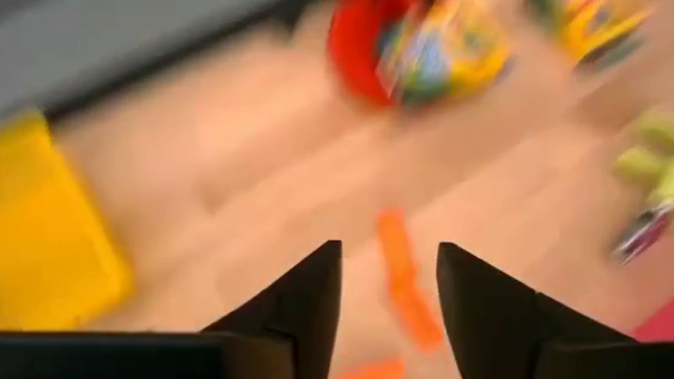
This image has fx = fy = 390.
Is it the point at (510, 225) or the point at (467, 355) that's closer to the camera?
point at (467, 355)
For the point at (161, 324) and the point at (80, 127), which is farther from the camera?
point at (80, 127)
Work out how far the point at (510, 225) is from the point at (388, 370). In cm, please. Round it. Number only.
16
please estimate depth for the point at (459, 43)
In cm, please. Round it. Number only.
34
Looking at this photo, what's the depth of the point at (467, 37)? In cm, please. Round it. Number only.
34
